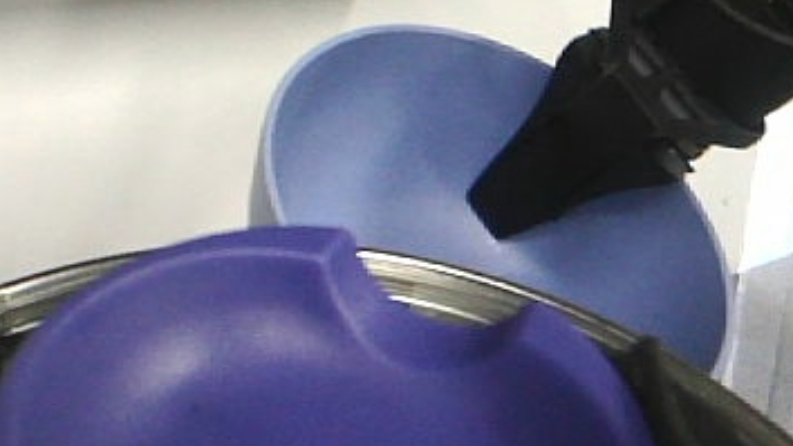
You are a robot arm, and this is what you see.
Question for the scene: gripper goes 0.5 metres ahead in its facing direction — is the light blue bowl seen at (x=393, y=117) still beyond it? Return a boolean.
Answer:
false
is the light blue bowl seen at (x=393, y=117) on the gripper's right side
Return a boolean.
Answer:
true
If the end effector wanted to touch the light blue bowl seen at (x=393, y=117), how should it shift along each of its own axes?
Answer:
right 0.028 metres, down 0.061 metres, forward 0.247 metres
